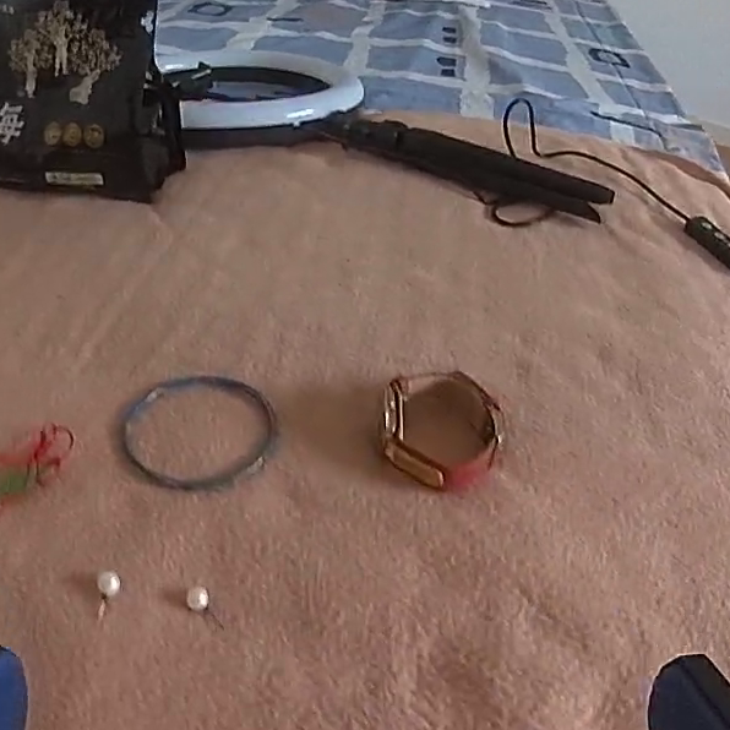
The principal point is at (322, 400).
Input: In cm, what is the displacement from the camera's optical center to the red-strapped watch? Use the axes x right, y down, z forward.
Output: (3.1, 0.6, 31.9)
